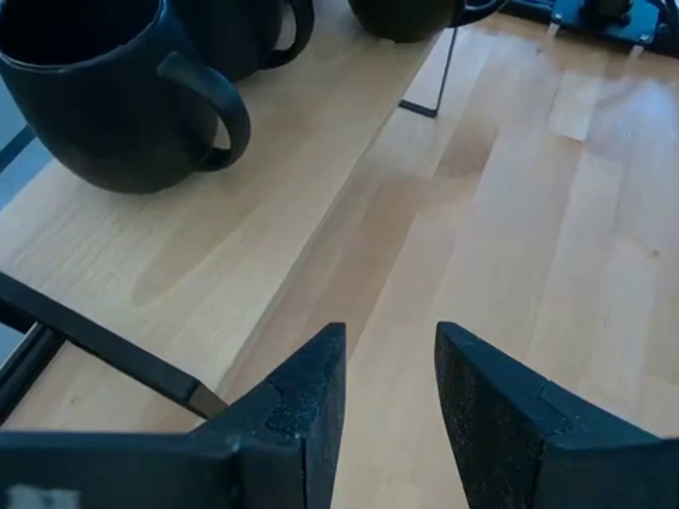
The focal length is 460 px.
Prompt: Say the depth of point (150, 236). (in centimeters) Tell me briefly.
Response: Point (150, 236) appears at a camera distance of 29.1 centimeters.

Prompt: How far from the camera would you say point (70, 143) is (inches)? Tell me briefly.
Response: Seen from the camera, point (70, 143) lies at a depth of 9.5 inches.

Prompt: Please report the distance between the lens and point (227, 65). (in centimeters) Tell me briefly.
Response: From where the picture was taken, point (227, 65) is about 31.7 centimeters away.

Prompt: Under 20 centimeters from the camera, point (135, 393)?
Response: No.

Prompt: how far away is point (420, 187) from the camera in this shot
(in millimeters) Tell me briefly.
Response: Point (420, 187) is at a depth of 488 millimeters.

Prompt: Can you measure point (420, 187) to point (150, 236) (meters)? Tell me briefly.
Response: The distance from point (420, 187) to point (150, 236) is 0.292 meters.

